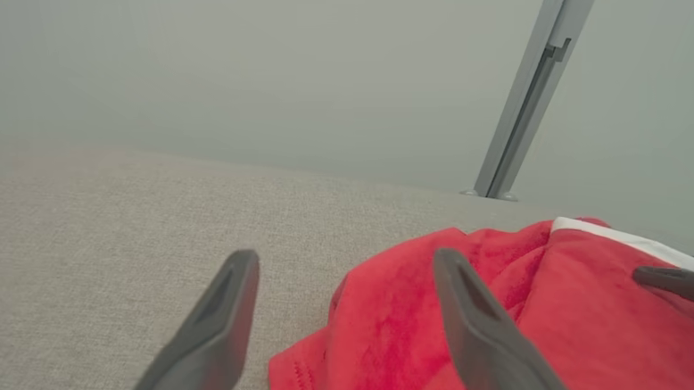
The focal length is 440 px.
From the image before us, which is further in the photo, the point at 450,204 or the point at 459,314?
the point at 450,204

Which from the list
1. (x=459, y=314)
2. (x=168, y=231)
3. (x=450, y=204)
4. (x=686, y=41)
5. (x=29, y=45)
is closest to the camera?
(x=459, y=314)

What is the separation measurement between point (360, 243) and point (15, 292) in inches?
7.97

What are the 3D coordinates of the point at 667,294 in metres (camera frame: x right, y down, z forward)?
(0.191, 0.059, 0.251)

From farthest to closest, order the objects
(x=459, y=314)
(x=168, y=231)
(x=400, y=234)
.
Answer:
1. (x=400, y=234)
2. (x=168, y=231)
3. (x=459, y=314)

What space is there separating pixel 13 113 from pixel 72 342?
1.951 feet

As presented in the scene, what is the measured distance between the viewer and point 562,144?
73.2cm

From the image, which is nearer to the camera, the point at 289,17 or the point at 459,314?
the point at 459,314

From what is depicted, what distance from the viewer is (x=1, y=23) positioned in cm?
58.4

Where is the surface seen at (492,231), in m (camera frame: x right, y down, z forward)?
(0.104, 0.026, 0.311)

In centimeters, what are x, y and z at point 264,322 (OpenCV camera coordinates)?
(-4.4, 6.8, 22.9)

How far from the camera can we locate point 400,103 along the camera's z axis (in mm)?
676

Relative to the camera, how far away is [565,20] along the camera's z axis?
25.31 inches

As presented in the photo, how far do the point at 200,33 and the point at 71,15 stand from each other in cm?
16.5

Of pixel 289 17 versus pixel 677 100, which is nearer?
pixel 289 17

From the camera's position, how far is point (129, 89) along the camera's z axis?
63.8 centimetres

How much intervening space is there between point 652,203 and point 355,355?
826 millimetres

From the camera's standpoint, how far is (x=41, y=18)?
1.923 feet

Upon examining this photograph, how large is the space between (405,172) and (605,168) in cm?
35.0

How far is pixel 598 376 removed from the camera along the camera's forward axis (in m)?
0.202

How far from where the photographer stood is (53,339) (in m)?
0.200

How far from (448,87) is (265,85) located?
27.0 cm

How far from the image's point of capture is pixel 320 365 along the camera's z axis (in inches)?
7.11
